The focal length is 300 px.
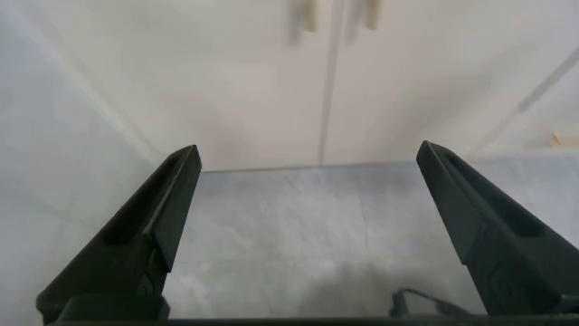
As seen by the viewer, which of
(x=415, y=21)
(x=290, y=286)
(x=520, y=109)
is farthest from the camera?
(x=290, y=286)

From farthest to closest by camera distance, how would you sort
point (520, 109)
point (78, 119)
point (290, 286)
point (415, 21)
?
point (290, 286) → point (520, 109) → point (78, 119) → point (415, 21)

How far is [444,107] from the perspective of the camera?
594mm

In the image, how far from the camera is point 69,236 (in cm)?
46.9

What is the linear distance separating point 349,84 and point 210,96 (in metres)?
0.254

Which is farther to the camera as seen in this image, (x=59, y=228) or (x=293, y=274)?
(x=293, y=274)

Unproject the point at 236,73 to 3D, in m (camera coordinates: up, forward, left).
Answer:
(0.154, 0.492, 0.087)

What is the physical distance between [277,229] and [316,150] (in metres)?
0.270

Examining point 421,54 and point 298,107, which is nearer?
point 421,54

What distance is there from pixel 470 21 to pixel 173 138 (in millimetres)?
589

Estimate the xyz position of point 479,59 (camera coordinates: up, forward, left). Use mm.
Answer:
(177, 485, -319)

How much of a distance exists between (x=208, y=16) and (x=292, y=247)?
615 millimetres

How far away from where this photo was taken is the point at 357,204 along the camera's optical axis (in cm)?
86.8

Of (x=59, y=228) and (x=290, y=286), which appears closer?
(x=59, y=228)

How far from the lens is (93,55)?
452 mm

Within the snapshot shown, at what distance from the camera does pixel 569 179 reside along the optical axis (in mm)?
900

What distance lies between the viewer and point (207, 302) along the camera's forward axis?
765mm

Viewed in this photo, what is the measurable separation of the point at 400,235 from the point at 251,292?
44.1 centimetres

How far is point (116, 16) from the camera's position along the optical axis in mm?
394

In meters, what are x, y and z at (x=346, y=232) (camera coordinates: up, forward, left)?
(-0.190, 0.837, -0.165)

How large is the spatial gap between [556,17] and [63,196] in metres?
0.798

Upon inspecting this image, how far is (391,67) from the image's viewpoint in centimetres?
49.3

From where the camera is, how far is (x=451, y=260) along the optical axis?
80.0 cm
